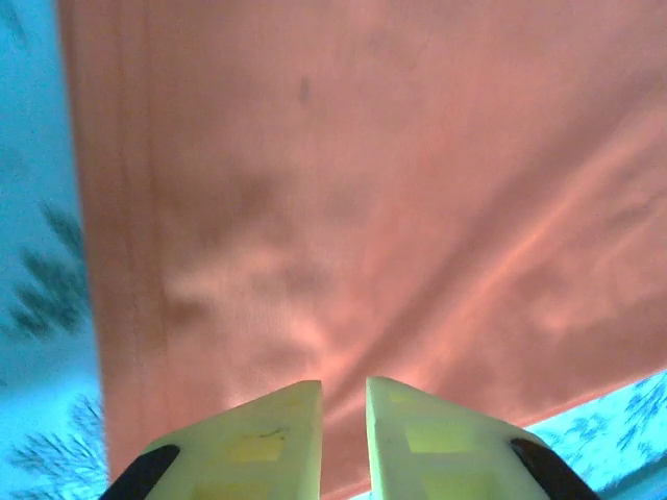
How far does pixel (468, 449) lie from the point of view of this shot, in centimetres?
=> Approximately 7.2 centimeters.
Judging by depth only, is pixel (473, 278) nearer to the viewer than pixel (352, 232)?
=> No.
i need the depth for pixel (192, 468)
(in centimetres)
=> Approximately 6.1 centimeters.
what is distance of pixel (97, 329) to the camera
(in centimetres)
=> Approximately 10.7 centimeters.
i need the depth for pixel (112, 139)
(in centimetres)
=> Approximately 9.9 centimeters.
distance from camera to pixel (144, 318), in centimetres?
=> Approximately 11.1 centimeters.
